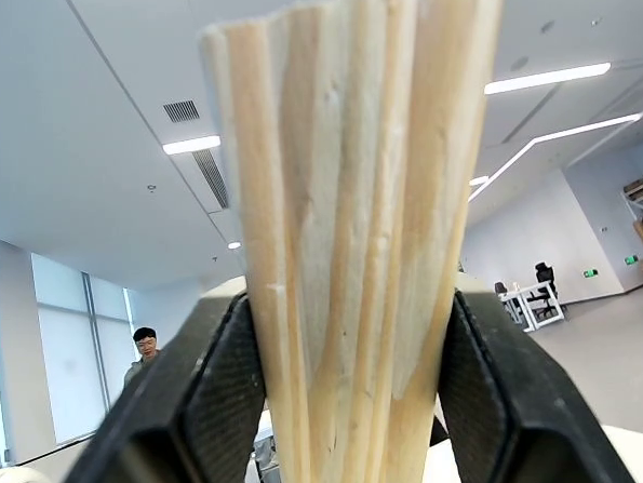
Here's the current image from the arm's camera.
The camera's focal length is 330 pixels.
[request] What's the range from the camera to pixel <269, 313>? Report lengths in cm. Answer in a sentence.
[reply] Pixel <269, 313> has a depth from the camera of 7.4 centimeters.
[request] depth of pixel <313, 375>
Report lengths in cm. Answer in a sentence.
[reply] Looking through the camera, pixel <313, 375> is about 7.5 centimeters away.
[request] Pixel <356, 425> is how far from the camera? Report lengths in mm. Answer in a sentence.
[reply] The camera is separated from pixel <356, 425> by 78 millimeters.
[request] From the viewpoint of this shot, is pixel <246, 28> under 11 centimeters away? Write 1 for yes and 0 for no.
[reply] 1
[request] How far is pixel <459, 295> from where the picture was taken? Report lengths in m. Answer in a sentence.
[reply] Looking through the camera, pixel <459, 295> is about 0.073 meters away.
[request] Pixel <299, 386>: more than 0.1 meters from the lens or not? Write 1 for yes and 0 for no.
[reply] 0
